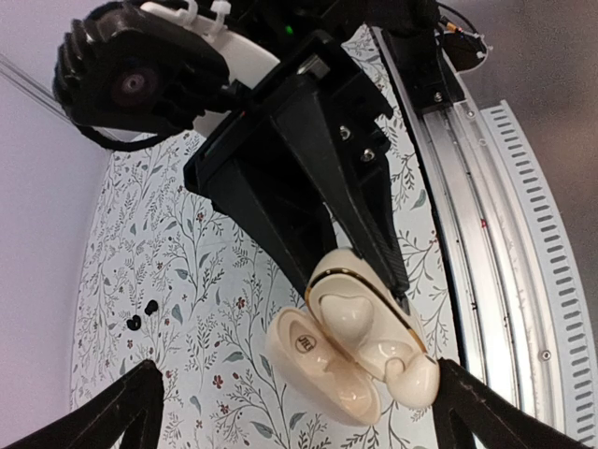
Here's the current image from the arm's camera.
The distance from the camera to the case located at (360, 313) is 8.9 cm.
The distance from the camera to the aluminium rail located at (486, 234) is 27.9 cm.
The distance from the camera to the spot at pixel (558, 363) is 19.8 cm.
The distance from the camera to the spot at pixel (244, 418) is 31.6 cm.
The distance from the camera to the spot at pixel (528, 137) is 28.7 cm.
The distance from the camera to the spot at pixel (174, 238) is 48.7 cm.
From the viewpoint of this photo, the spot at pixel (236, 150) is 12.8 cm away.
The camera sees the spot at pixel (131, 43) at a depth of 6.6 cm.
